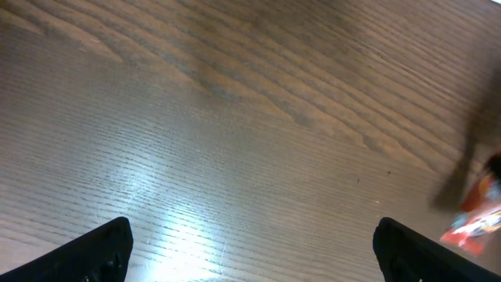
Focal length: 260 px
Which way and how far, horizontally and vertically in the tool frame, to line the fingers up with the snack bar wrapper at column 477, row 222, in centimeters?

Right 24.7cm / down 12.9cm.

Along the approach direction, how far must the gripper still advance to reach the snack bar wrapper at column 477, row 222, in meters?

About 0.139m.

